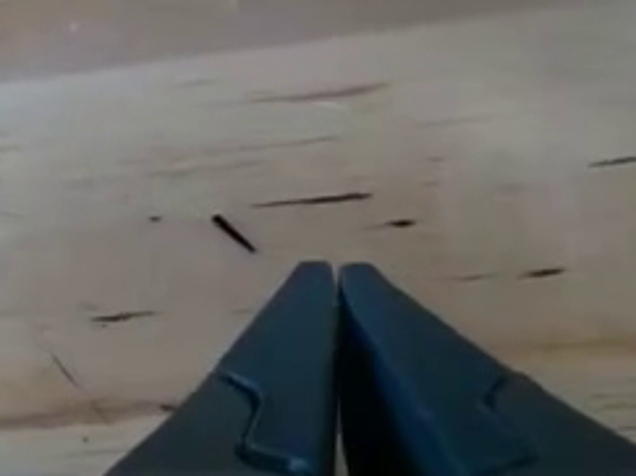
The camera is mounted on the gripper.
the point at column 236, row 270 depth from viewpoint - 10 cm
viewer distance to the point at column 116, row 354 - 10 cm
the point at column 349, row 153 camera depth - 9 cm
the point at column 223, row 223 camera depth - 10 cm
